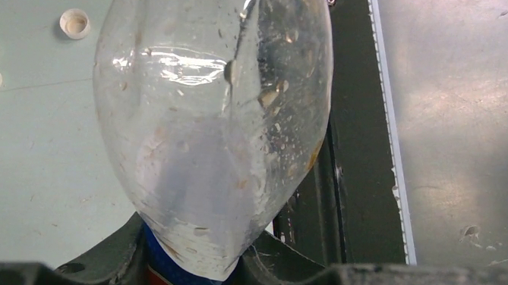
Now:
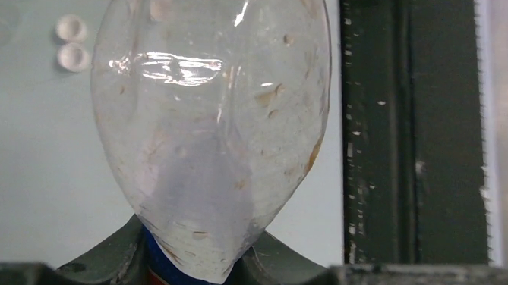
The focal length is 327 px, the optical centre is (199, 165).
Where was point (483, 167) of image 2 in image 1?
[392, 169]
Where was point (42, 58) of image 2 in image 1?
out of view
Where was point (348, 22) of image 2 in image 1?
hidden
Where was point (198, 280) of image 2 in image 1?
on the gripper
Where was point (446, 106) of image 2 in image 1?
[357, 114]
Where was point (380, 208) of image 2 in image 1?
[306, 214]
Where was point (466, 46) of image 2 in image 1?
[368, 59]
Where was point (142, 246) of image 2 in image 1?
on the gripper
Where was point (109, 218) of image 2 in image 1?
[33, 250]
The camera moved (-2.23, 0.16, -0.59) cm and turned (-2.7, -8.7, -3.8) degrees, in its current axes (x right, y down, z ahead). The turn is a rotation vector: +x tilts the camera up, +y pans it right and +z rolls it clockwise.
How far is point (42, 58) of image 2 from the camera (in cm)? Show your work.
Match in image 1: out of view, so can't triangulate
Depth by eye ≈ 38.8 cm
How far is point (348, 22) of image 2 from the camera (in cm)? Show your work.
Match in image 1: hidden, so can't triangulate
Depth by eye ≈ 33.4 cm
